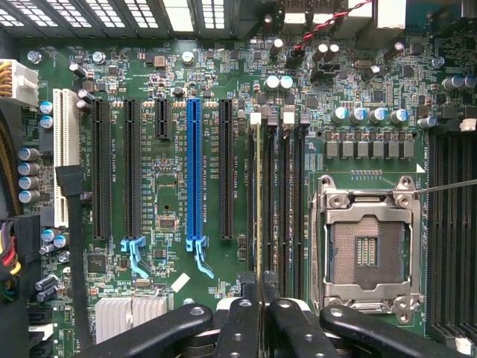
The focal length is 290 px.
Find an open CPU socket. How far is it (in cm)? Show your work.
Location: (371, 246)
Opposite edges: (310, 248), (419, 249)
Apparent span = √((419 − 310)² + (249 − 248)²) = 109 px
True span ≈ 7.7 cm
Distance = focal length × true span / apparent span = 290 × 7.7 / 109 = 20.5 cm
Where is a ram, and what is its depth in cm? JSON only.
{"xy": [258, 193], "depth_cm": 18.1}
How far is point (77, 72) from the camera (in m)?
0.18
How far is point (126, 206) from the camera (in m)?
0.19
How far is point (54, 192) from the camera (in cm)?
19.4
